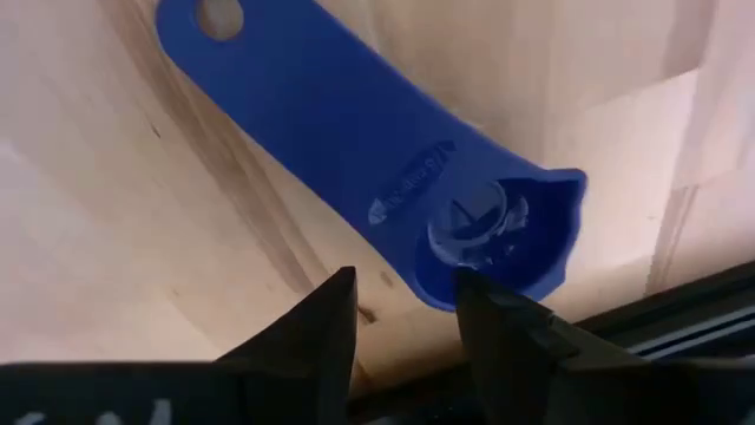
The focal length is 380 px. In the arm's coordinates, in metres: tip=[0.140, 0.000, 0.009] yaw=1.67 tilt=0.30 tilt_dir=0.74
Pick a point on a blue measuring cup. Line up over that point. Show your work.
Blue measuring cup: pixel (389, 142)
Where the gripper would land: (409, 277)
Error right in the picture ≈ -0.005 m
Error up in the picture ≈ 0.039 m
Picture right, in the arm's axes = (cos(yaw), sin(yaw)) = (cos(1.67), sin(1.67)) = (-0.099, 0.995)
Picture up, in the arm's axes = (-sin(yaw), cos(yaw)) = (-0.995, -0.099)
Move = error right × picture right + error up × picture up = -0.005 × (-0.099, 0.995) + 0.039 × (-0.995, -0.099) = (-0.038, -0.009) m
Goal = tip + move = (0.140, 0.000) + (-0.038, -0.009) = (0.102, -0.009) m
Distance to move = √((-0.038)² + (-0.009)²) = 0.039 m
Lined up already (within 0.02 m)? 0.039 ≥ 0.02, so no
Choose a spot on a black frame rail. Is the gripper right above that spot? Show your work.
Black frame rail: pixel (696, 312)
Where the gripper would land: (409, 277)
Error right in the picture ≈ 0.156 m
Error up in the picture ≈ -0.068 m
Picture right, in the arm's axes = (cos(yaw), sin(yaw)) = (cos(1.67), sin(1.67)) = (-0.099, 0.995)
Picture up, in the arm's axes = (-sin(yaw), cos(yaw)) = (-0.995, -0.099)
Move = error right × picture right + error up × picture up = 0.156 × (-0.099, 0.995) + (-0.068) × (-0.995, -0.099) = (0.052, 0.162) m
Goal = tip + move = (0.140, 0.000) + (0.052, 0.162) = (0.192, 0.162) m
Distance to move = √(0.052² + 0.162²) = 0.170 m
Lined up (within 0.02 m)? 0.170 ≥ 0.02, so no
